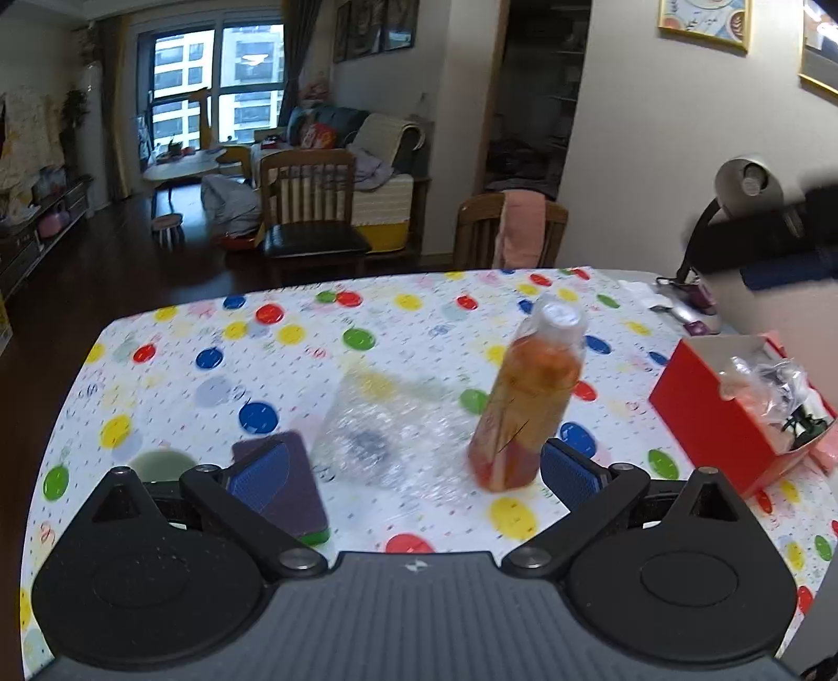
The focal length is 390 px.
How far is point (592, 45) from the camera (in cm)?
88.4
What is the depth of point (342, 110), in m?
2.83
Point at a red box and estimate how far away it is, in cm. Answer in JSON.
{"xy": [726, 419], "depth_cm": 33.9}
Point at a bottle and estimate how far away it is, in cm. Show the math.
Pixel: (529, 404)
Opposite edges: (494, 380), (565, 411)
Size in pixels = √((565 - 494)² + (411 - 380)²) = 77 px
True size ≈ 6.2 cm
Depth = focal length × true size / size in pixels = 390 × 6.2 / 77 = 31.4 cm
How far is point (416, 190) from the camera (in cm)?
202.2
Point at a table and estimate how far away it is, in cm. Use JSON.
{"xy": [173, 334], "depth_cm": 48.2}
